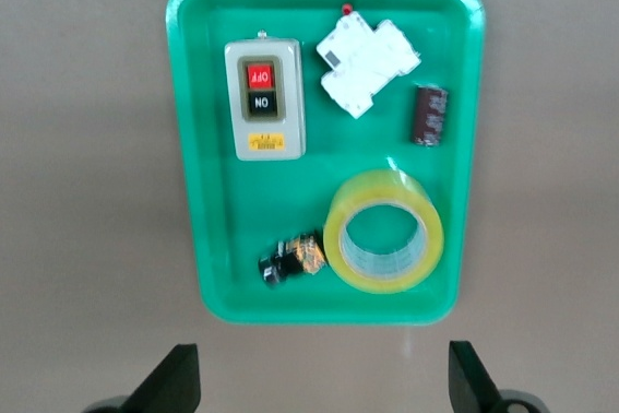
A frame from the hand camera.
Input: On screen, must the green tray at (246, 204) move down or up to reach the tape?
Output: down
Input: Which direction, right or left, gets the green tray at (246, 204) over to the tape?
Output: right
